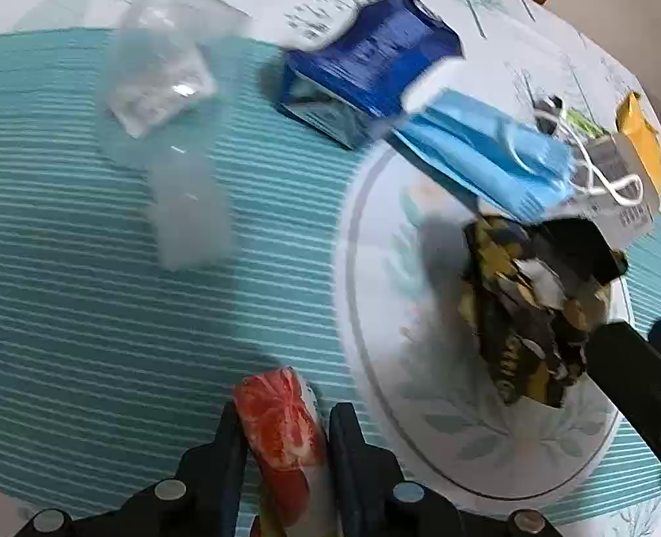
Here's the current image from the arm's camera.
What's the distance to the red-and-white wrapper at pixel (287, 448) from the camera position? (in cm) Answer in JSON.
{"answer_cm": 9.2}
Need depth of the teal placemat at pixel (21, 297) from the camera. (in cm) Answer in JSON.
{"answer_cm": 11.5}
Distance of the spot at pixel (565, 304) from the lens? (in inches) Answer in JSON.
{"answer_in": 4.8}
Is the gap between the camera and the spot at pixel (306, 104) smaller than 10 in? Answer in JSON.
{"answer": true}
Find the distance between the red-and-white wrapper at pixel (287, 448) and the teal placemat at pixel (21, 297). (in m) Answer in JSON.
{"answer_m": 0.111}
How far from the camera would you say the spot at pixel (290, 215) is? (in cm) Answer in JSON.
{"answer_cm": 15.5}
